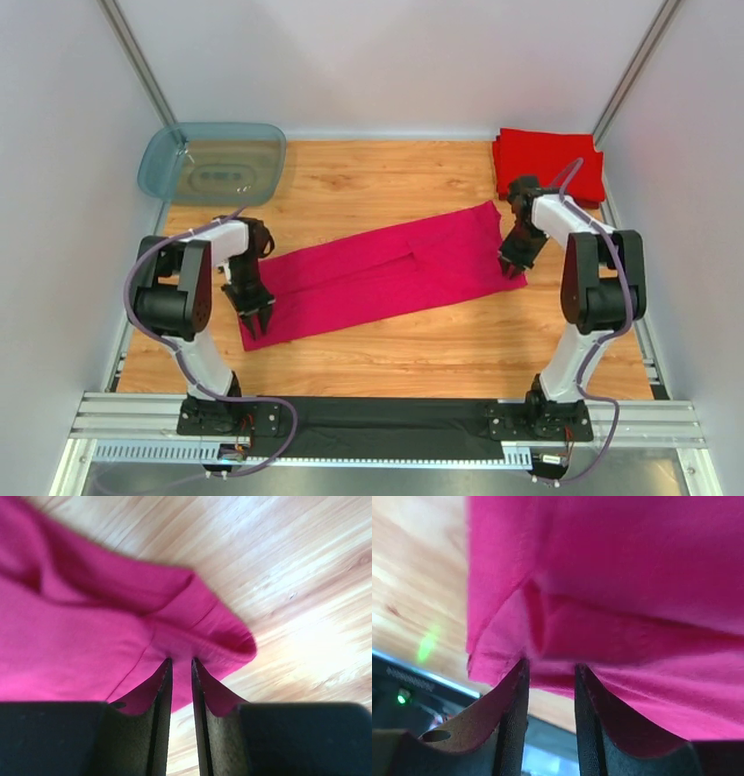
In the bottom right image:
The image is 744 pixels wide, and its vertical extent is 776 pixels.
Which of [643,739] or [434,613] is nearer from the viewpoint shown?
[643,739]

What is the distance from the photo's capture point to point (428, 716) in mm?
265

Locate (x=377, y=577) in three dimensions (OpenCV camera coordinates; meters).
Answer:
(-0.068, -0.022, 0.129)

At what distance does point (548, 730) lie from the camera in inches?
12.01

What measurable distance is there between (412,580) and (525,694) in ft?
0.19

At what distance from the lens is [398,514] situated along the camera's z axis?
0.302 feet

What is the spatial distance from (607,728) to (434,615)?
3.83 inches

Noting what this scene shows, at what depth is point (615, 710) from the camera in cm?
9.6

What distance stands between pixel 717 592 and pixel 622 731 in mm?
42

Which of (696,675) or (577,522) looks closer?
(577,522)

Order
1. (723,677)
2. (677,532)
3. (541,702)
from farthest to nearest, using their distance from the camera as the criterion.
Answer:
(541,702), (723,677), (677,532)

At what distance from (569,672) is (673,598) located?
66 millimetres

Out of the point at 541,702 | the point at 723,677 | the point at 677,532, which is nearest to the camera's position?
the point at 677,532

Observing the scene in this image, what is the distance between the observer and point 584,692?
0.11m

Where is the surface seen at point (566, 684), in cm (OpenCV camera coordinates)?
(0.4, 2.2, 16.1)

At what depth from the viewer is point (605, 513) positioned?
7.4 cm

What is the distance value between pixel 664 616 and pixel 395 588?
10.1 cm

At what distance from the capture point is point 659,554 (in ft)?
0.27

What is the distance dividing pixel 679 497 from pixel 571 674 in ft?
0.31

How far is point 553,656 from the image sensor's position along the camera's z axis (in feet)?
0.42

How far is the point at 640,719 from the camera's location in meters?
0.09

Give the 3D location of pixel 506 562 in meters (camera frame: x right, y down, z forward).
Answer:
(-0.015, -0.020, 0.097)
